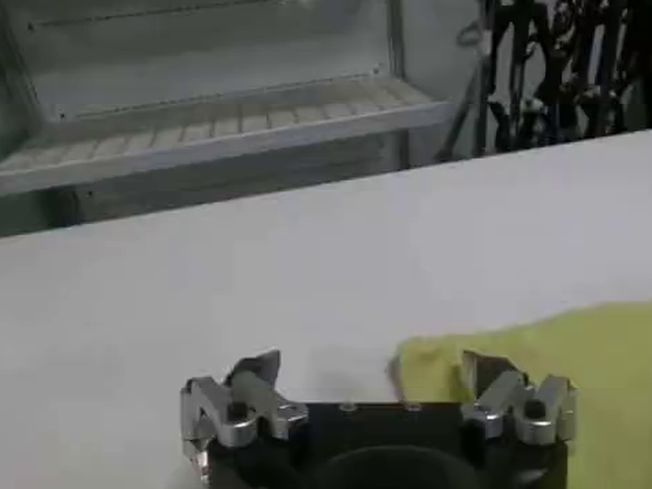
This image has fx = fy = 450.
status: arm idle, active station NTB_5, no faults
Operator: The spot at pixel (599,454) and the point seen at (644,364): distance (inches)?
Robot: About 2.5 inches.
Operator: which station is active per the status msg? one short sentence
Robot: The active station is NTB_5.
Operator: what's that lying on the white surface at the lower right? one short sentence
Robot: It's a yellow-green piece of cloth.
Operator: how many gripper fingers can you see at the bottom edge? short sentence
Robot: There are two gripper fingers.
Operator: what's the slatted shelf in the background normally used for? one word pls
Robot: Storage
